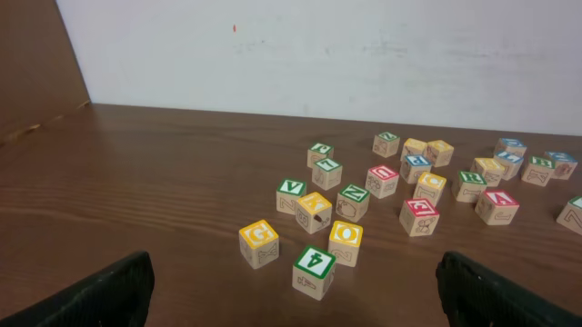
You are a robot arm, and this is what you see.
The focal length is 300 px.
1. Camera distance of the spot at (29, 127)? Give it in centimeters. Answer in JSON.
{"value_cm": 53.8}
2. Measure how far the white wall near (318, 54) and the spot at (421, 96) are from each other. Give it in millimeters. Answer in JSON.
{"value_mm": 214}
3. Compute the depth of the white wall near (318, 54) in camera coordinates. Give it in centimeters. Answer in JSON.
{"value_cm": 55.4}
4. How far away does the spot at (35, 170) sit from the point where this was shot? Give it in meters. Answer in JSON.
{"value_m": 0.430}
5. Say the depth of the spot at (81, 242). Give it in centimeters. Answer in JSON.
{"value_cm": 31.4}
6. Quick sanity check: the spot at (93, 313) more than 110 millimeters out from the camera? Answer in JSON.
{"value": false}
